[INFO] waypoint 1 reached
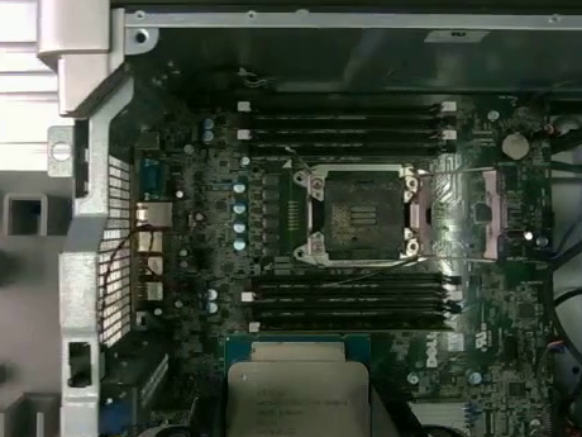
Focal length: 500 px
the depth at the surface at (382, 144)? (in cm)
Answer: 37.7 centimetres
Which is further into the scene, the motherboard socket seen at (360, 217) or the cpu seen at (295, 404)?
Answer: The motherboard socket
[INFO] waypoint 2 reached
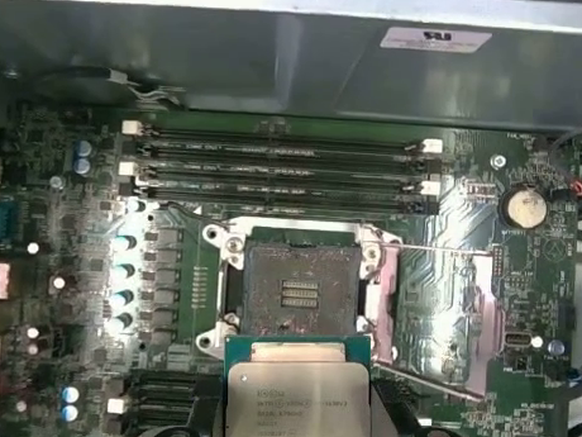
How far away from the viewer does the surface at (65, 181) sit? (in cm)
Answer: 25.6 centimetres
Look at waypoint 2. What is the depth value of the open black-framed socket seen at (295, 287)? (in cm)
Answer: 25.8 centimetres
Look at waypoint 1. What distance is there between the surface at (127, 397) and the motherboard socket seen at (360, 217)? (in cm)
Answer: 20.3 centimetres
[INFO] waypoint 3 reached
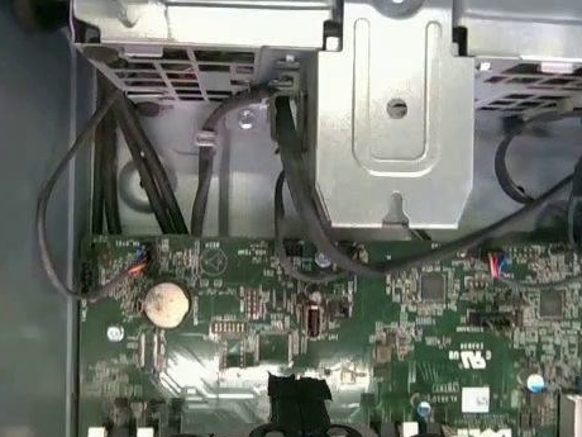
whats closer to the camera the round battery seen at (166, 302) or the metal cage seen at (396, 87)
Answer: The metal cage
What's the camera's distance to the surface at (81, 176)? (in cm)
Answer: 23.0 centimetres
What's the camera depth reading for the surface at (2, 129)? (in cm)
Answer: 15.4 centimetres
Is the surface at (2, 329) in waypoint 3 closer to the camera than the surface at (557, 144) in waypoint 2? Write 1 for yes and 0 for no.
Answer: 1
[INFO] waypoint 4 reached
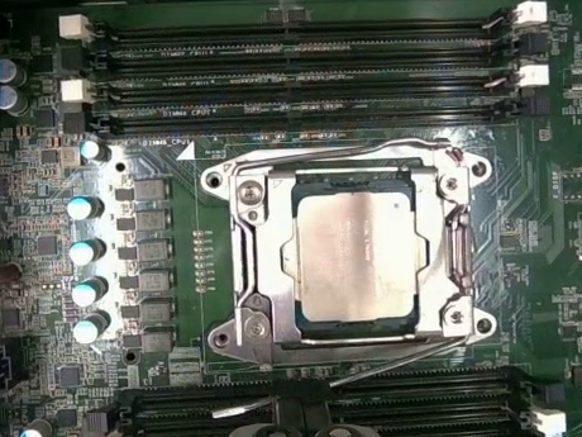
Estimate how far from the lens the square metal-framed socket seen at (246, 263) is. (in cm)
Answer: 17.5 centimetres
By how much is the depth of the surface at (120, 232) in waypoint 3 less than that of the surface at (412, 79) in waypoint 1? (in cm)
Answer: 10.5 centimetres
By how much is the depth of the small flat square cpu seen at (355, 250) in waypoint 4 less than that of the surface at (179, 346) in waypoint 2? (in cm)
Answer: 8.3 centimetres
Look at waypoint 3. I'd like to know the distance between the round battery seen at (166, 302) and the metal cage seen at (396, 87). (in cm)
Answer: 13.8 centimetres
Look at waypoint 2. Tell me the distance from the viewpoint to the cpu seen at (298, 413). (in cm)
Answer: 15.2 centimetres
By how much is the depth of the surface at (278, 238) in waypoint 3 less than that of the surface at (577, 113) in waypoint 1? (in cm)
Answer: 17.4 centimetres
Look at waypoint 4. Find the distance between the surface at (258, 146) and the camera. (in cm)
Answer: 17.8 centimetres
